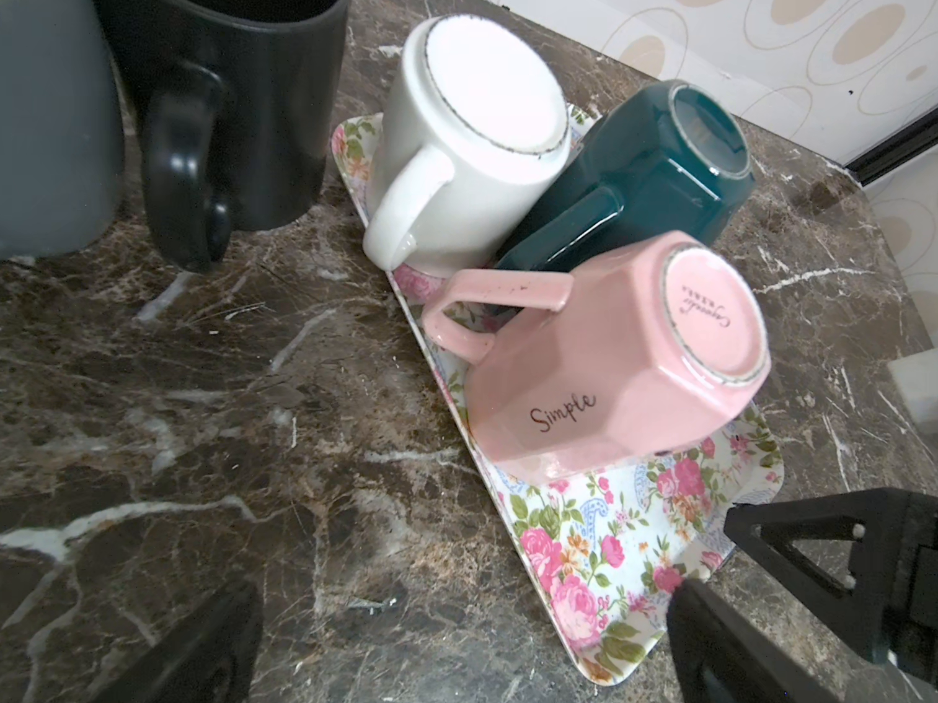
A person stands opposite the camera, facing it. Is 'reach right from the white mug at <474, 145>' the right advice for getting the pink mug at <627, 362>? no
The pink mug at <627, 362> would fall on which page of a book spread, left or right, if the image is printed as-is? right
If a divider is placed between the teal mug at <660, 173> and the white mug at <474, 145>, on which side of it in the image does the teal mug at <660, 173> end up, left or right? right
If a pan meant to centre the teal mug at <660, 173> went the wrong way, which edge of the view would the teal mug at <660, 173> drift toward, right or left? right
